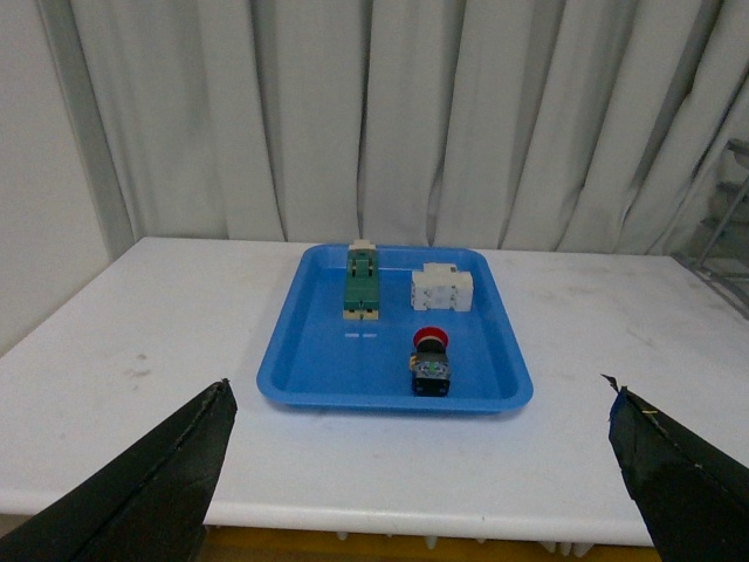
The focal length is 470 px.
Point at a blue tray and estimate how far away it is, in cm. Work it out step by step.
Position in the image: (325, 360)
Edge pixels: (277, 324), (513, 332)
Size in pixels = sqrt((513 - 277)^2 + (332 - 324)^2) = 236 px
Real size ≈ 25.8 cm
Depth = focal length * real size / size in pixels = 470 * 25.8 / 236 = 51.4 cm
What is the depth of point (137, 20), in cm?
56.4
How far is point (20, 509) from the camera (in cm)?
36.0
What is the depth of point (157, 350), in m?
0.523
